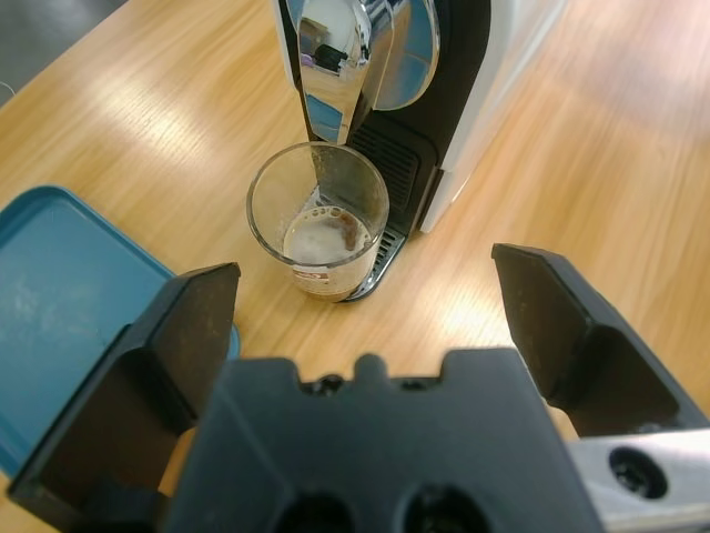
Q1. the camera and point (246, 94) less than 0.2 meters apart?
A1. no

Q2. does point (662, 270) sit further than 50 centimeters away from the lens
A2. no

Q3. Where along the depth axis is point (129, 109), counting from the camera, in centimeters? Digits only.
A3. 30.9

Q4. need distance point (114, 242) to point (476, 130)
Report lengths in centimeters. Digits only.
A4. 28.2

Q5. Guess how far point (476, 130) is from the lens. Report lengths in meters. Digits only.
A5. 0.155

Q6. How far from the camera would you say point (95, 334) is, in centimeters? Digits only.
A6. 24.6

